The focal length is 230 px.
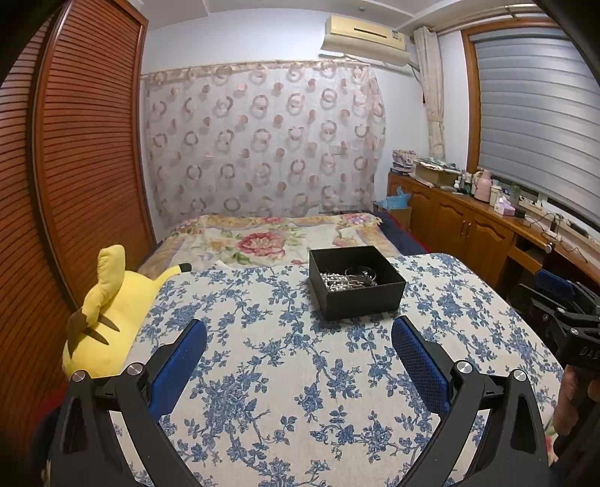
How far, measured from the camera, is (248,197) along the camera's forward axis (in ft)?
6.914

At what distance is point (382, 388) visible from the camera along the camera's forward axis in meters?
0.230

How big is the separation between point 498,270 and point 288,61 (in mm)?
2349

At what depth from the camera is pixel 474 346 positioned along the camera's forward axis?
0.857 feet

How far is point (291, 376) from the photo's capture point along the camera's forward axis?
25.2 cm

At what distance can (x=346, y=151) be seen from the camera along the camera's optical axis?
6.695 feet

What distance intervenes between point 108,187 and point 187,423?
1015 millimetres

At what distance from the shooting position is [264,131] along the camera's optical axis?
1857 mm

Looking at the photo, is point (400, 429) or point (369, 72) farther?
point (369, 72)

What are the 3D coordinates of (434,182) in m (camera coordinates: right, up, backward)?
(1.100, 0.599, -1.598)

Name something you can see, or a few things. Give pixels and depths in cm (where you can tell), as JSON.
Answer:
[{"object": "floral quilt", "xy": [262, 239], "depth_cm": 125.9}, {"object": "square black cardboard box", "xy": [356, 284]}]

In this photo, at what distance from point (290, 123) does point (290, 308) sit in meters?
1.975

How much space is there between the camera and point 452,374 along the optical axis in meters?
0.061

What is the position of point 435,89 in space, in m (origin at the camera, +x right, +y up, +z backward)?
(1.320, 1.617, -1.516)

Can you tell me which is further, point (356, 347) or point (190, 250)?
point (190, 250)

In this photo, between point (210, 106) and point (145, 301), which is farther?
point (210, 106)

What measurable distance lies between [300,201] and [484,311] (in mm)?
2024

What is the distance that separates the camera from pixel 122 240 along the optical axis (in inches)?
33.49
